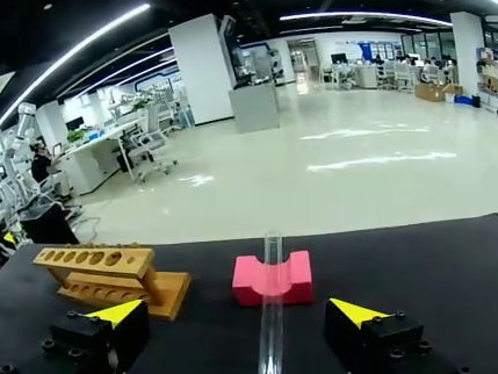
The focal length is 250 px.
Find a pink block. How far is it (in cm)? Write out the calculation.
Pixel: (250, 272)
Endpoints: (233, 280), (312, 276)
Apparent size = sqrt((312 - 233)^2 + (280 - 276)^2) = 79 px
Actual size ≈ 7.8 cm
Depth = focal length * actual size / apparent size = 250 * 7.8 / 79 = 24.7 cm
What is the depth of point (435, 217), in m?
1.378
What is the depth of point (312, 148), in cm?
276.8
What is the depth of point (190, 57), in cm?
411.5
